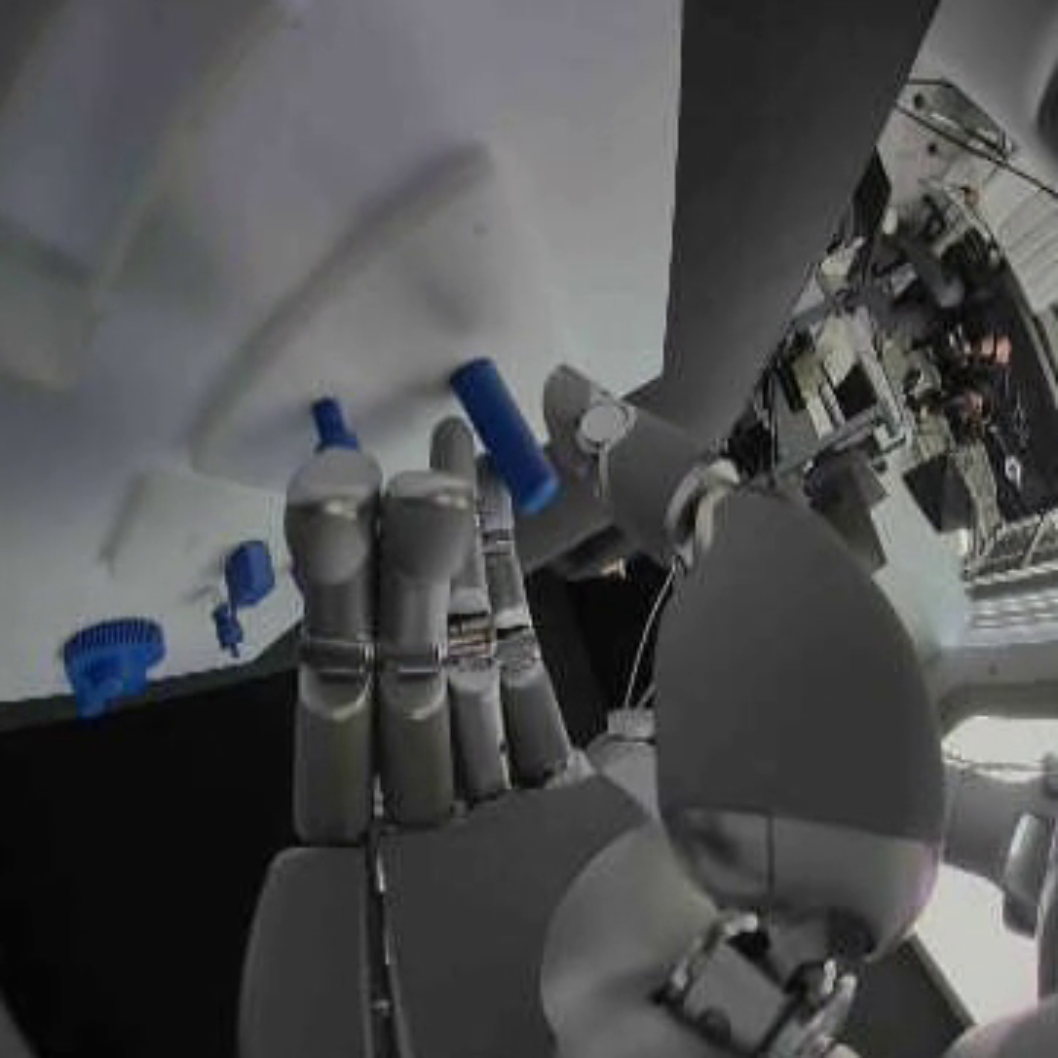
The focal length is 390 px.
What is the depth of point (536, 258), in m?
0.10
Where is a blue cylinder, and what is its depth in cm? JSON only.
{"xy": [489, 407], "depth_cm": 11.8}
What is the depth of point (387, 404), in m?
0.12
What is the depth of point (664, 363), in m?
0.22
